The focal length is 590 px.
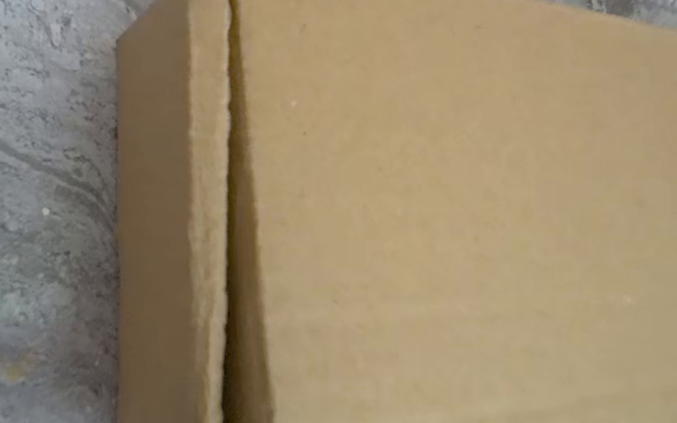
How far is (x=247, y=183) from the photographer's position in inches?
4.74

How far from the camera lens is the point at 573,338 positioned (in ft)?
0.573

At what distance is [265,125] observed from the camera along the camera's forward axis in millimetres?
125

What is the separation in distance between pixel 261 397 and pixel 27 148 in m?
0.079

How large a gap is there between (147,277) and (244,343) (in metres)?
0.030

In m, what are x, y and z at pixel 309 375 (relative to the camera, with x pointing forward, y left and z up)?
(0.123, 0.007, -0.030)

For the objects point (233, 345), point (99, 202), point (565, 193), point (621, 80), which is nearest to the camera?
point (233, 345)

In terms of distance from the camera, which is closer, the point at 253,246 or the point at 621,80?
the point at 253,246

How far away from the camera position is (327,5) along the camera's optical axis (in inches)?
5.56

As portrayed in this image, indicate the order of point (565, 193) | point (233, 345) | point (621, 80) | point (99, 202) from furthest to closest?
point (621, 80), point (565, 193), point (99, 202), point (233, 345)

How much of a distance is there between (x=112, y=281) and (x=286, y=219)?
0.055 metres

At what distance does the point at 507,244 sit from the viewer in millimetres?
165

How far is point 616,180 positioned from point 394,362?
95 millimetres

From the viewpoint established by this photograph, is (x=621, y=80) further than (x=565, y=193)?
Yes

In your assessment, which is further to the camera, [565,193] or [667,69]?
[667,69]

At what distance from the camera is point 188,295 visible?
0.116 m

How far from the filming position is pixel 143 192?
0.439 feet

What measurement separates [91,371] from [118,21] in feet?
0.287

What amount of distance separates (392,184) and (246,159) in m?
0.038

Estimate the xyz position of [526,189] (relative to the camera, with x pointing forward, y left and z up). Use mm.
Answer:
(173, -44, 6)

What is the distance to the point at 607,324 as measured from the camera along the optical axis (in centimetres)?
18.4

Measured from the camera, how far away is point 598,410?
17.6 cm

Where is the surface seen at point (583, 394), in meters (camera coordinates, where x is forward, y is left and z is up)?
(0.174, -0.055, -0.041)
